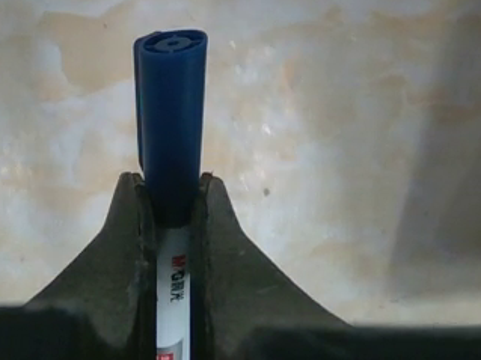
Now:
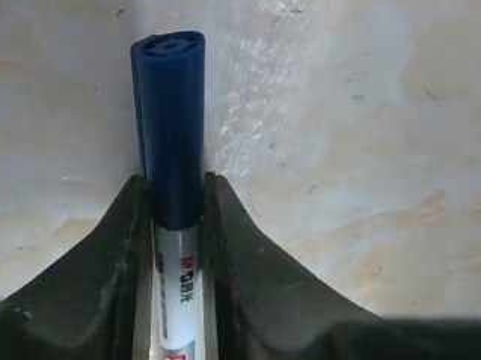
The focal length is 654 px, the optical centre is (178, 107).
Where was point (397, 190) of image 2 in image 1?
[300, 2]
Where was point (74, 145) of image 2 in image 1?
out of view
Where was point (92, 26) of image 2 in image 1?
out of view
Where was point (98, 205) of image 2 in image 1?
[67, 1]
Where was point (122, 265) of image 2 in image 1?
on the gripper
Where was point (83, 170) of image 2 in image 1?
out of view
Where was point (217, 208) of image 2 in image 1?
on the gripper
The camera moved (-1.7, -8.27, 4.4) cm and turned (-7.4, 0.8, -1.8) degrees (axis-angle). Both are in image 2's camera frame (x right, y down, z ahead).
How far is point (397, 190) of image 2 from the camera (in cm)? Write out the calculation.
Match in image 1: (300, 2)
Lens distortion: small
Without the rotation = (300, 2) rotated by (7.4, -0.8, 1.8) degrees = (299, -83)
Disparity in y = -83 - 190 = -273 px
Pixels from centre = -83 - 107 = -190 px
Depth = (focal length * move down - pixels from centre * move ahead) / disparity = (654 * (-8.27) - (-190) * 4.4) / (-273) = (-5408.58 - (-836)) / (-273) = -4572.58 / (-273) = 16.7 cm
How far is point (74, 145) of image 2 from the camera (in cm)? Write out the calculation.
Match in image 1: out of view, so can't triangulate
Depth ~ 14.4 cm
